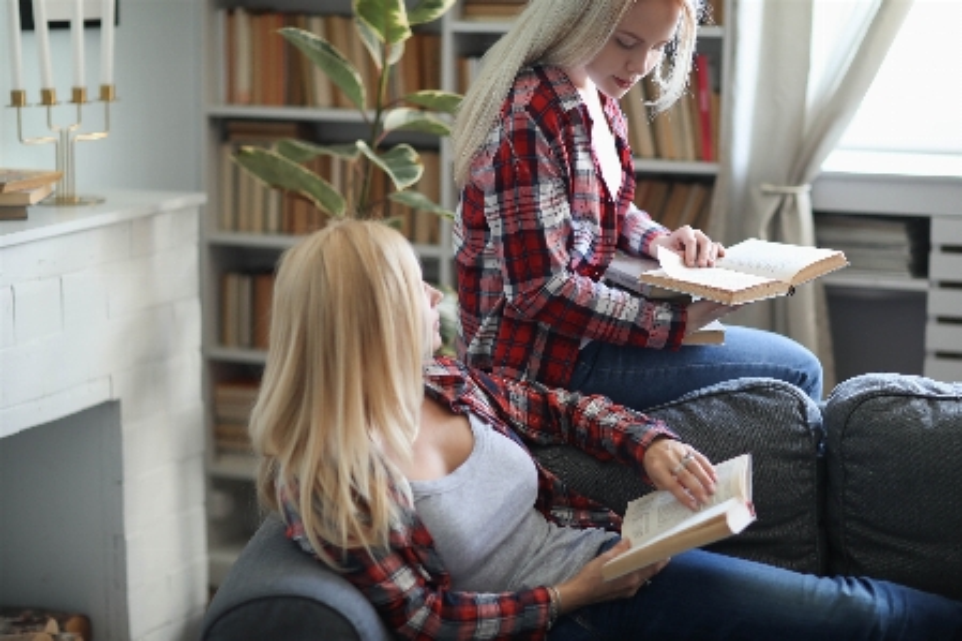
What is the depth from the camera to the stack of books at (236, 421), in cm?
399.2
